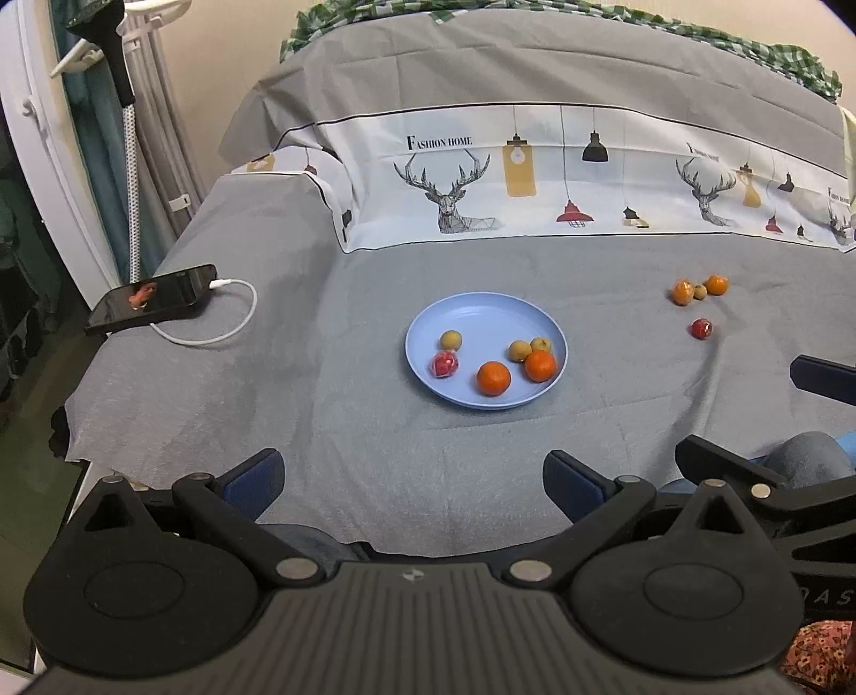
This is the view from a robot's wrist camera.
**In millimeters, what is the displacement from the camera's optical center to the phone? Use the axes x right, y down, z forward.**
(-245, -64, 350)

